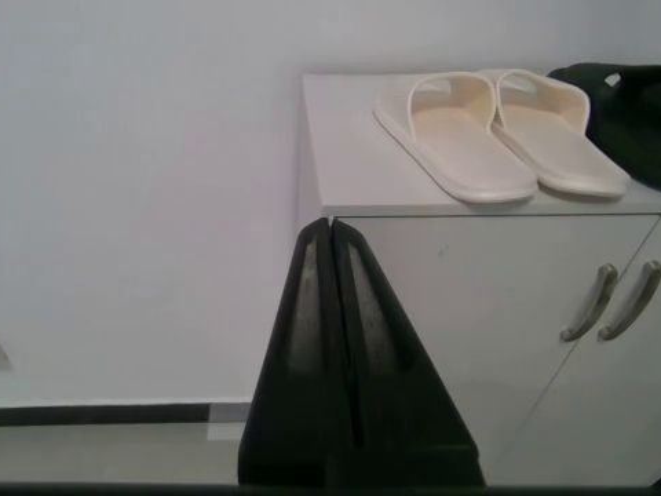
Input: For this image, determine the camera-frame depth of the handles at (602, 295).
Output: 35.8cm.
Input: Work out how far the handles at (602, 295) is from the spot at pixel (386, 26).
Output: 32.8cm.
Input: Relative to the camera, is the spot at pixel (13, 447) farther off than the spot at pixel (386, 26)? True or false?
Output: True.
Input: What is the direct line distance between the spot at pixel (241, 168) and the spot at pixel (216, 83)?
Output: 10.3cm.
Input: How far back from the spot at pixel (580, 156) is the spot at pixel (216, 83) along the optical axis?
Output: 14.9cm.
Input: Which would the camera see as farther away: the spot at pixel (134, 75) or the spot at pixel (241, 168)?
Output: The spot at pixel (241, 168).
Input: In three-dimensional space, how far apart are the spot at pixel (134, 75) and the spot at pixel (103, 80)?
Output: 3.3cm.
